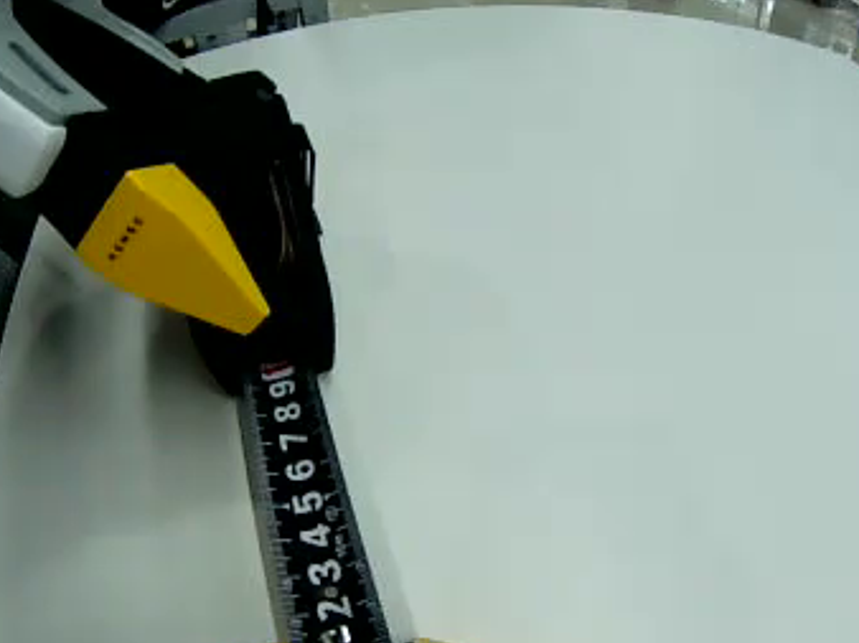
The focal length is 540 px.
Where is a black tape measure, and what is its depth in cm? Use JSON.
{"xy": [329, 603], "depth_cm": 11.8}
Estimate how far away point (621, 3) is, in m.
2.69
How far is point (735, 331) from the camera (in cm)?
16.9
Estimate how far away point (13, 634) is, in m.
0.13
